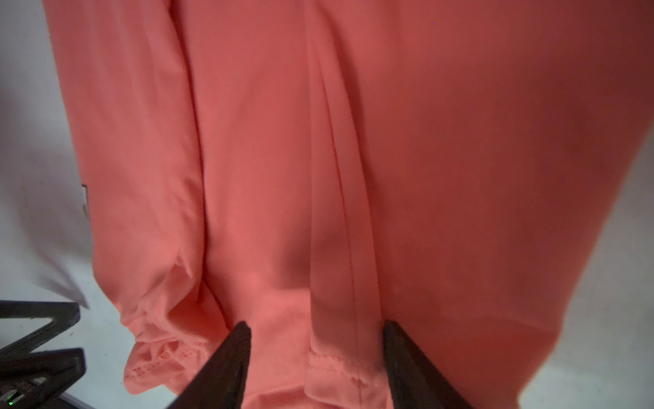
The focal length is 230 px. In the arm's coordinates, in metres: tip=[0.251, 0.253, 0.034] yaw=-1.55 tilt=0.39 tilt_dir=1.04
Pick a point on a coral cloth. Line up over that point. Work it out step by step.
Coral cloth: pixel (340, 248)
Going straight down, the gripper lands at: (315, 329)
Error right in the image ≈ 0.009 m
Error up in the image ≈ 0.033 m
Image right, in the arm's axes = (cos(yaw), sin(yaw)) = (cos(-1.55), sin(-1.55)) = (0.021, -1.000)
Image up, in the arm's axes = (-sin(yaw), cos(yaw)) = (1.000, 0.021)
Move = error right × image right + error up × image up = 0.009 × (0.021, -1.000) + 0.033 × (1.000, 0.021) = (0.033, -0.008) m
Goal = tip + move = (0.251, 0.253) + (0.033, -0.008) = (0.284, 0.245) m
Length of the move = √(0.033² + (-0.008)²) = 0.034 m
Already lined up (within 0.02 m)? 0.034 ≥ 0.02, so no
